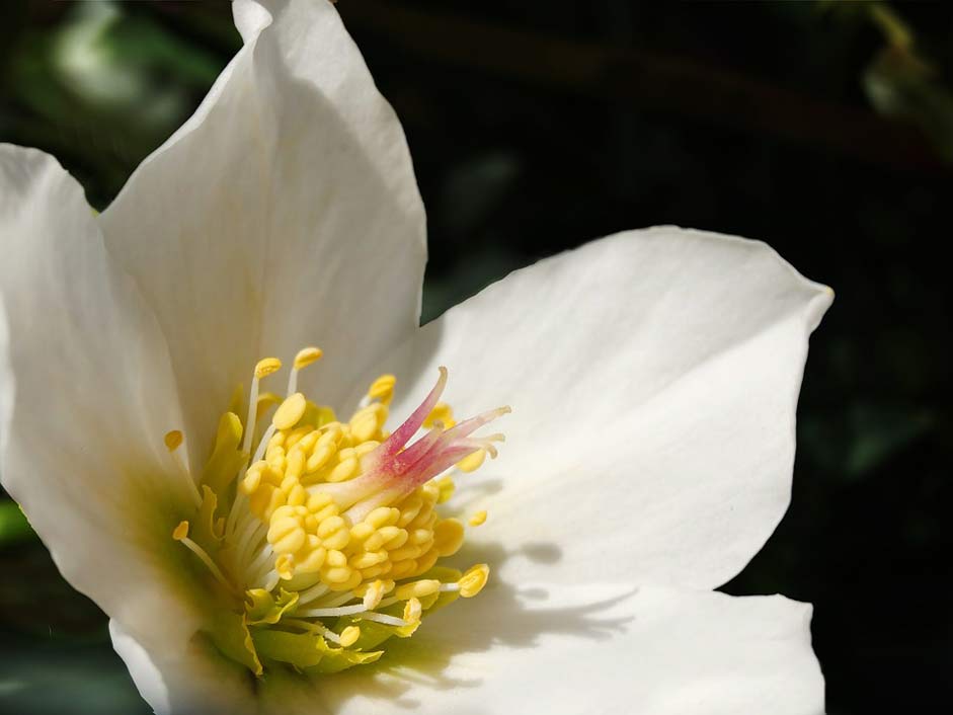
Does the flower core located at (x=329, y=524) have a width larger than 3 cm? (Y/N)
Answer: N
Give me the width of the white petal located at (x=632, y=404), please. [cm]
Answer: 2.6 cm
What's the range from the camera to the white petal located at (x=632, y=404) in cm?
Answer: 13.2 cm
